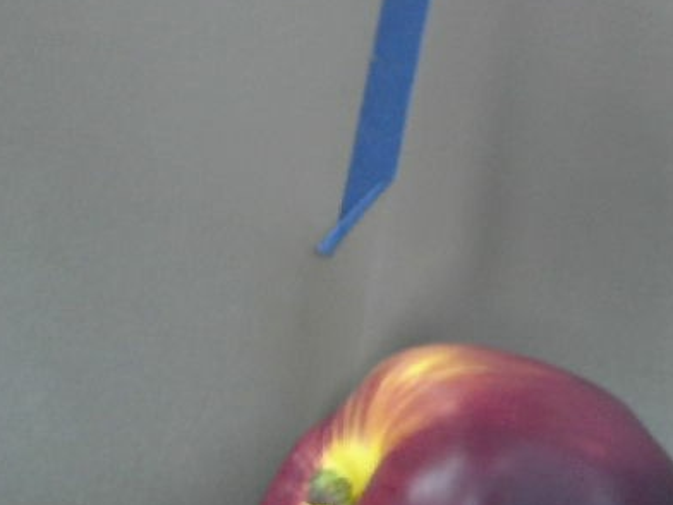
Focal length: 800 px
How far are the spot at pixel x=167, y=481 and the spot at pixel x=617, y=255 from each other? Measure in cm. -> Estimated: 10.6 cm.
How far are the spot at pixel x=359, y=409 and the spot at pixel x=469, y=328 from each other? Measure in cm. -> Estimated: 3.6 cm.
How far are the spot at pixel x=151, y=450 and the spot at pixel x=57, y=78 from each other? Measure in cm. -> Estimated: 7.1 cm.
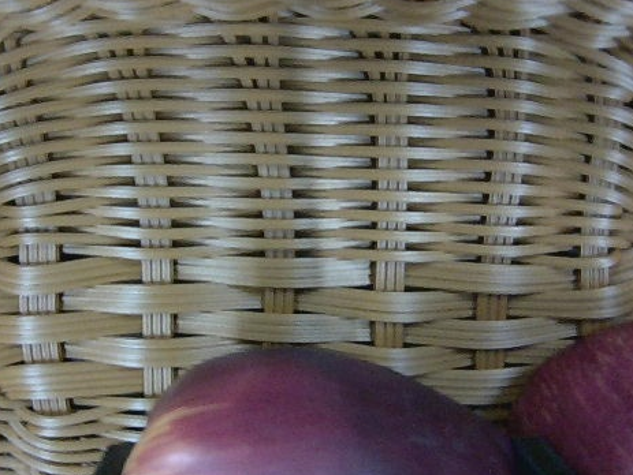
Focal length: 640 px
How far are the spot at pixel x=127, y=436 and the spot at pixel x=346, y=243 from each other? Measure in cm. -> Estimated: 8.7 cm.
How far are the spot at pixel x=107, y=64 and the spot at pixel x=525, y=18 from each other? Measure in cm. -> Estimated: 10.9 cm.
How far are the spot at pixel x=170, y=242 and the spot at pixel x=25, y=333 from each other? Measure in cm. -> Estimated: 5.1 cm.
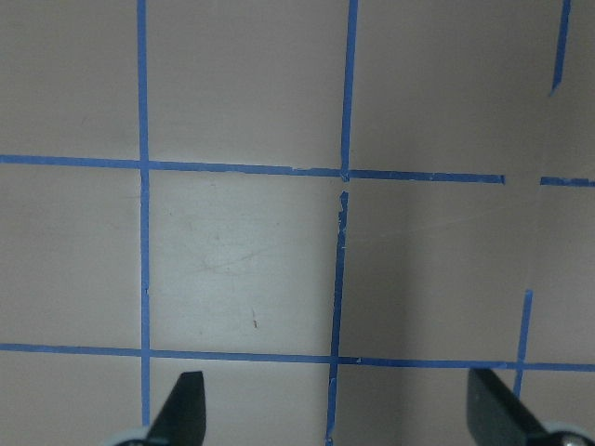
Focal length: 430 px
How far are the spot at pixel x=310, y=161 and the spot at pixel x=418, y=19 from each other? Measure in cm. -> Estimated: 20.1 cm.
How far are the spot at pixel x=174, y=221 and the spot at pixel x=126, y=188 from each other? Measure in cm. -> Estimated: 6.8 cm.
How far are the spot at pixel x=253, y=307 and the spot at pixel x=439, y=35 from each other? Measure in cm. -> Estimated: 38.9 cm.
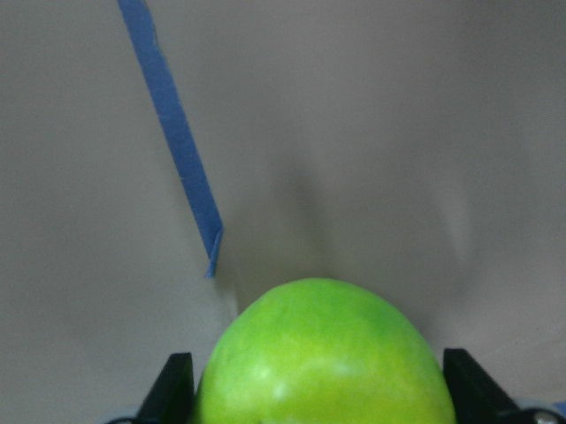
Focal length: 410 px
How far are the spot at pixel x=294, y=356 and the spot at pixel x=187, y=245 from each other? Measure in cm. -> Estimated: 6.4 cm.
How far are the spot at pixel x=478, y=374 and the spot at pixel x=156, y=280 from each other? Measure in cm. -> Estimated: 12.1 cm.
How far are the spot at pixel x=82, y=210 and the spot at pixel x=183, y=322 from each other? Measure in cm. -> Estimated: 6.1 cm.
